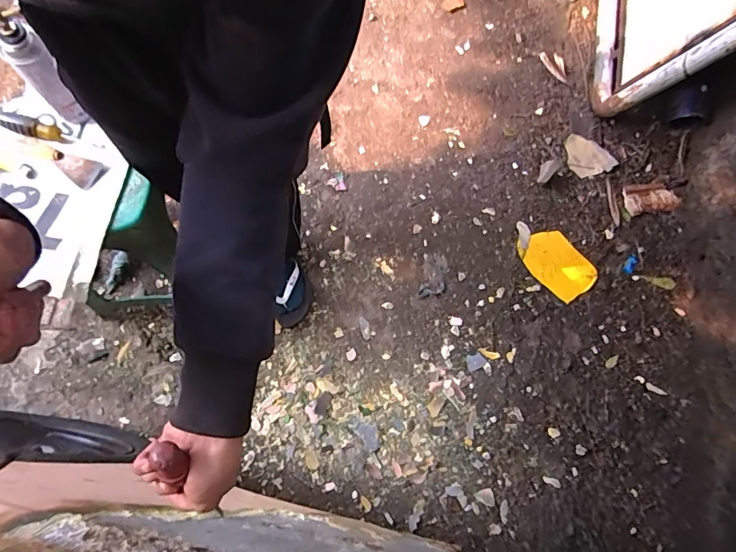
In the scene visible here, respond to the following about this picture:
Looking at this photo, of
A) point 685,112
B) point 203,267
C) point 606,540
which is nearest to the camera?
point 203,267

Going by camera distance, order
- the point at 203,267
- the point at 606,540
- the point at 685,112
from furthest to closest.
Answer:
the point at 685,112 > the point at 606,540 > the point at 203,267

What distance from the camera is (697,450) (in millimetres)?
1100

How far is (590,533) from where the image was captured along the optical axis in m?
1.098

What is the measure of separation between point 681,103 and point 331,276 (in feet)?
3.691

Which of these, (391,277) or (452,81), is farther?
(452,81)

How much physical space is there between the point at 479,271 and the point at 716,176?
26.43 inches

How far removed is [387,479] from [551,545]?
17.18 inches

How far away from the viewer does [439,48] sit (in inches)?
54.05

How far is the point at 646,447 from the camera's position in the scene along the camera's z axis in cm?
114.7

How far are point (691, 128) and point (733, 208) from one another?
0.294 meters

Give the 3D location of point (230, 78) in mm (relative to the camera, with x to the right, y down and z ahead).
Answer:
(-88, -125, 284)

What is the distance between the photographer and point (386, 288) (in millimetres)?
1200

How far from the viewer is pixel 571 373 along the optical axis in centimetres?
117.3

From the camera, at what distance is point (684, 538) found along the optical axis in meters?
1.068

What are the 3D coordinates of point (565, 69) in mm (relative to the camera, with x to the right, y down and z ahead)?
(595, -621, 1346)

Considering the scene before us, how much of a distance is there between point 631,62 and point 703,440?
102.4 centimetres

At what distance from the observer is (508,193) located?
127.8 centimetres

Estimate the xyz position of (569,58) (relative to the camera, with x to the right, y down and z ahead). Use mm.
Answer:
(608, -656, 1351)

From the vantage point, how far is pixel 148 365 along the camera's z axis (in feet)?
3.725

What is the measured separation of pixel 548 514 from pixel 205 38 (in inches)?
48.59

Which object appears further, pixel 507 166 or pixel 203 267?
pixel 507 166

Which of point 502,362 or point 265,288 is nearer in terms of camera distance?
point 265,288
